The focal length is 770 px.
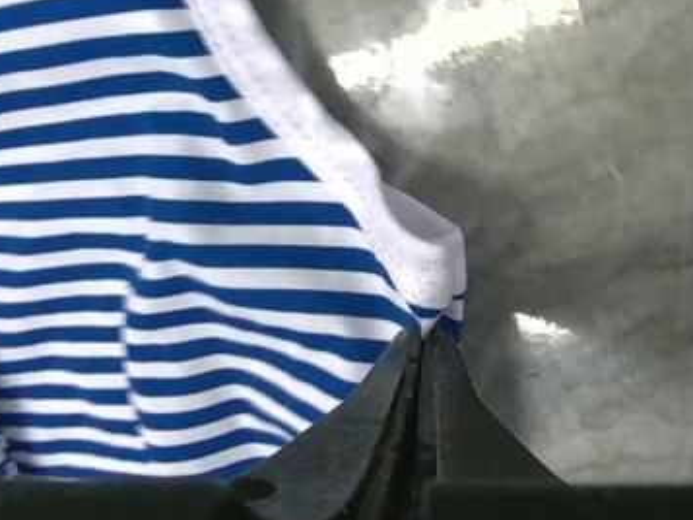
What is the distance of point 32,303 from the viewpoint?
0.226 m

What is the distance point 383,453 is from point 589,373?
0.082m

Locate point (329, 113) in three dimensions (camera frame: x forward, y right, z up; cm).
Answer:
(16.4, -0.3, 3.1)

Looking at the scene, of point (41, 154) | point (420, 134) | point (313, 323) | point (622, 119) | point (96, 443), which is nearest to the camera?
point (622, 119)

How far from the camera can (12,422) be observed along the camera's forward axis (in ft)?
0.835

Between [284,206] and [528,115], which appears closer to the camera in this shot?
[528,115]

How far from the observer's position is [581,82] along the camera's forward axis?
0.444 feet

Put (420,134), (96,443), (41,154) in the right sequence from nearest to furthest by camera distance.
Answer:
(420,134), (41,154), (96,443)

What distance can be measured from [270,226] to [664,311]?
0.285 feet

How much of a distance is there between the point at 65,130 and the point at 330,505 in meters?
0.152

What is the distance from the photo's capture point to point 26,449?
25.8 centimetres

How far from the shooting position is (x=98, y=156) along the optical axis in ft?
0.634

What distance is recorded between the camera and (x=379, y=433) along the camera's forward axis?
9.3 cm

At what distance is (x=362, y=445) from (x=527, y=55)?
8.4cm

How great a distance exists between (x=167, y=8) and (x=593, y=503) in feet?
0.515

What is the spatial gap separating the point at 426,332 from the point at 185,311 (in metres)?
0.072

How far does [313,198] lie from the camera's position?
16.7 centimetres

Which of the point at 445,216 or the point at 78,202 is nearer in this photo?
the point at 445,216

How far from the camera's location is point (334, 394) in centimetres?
18.4

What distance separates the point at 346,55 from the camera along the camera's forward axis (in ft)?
0.517

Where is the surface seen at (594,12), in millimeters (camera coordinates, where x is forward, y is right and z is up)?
(130, 44, 44)

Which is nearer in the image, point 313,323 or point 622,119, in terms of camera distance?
point 622,119

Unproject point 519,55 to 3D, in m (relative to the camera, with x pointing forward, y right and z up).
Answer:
(0.139, 0.032, 0.038)
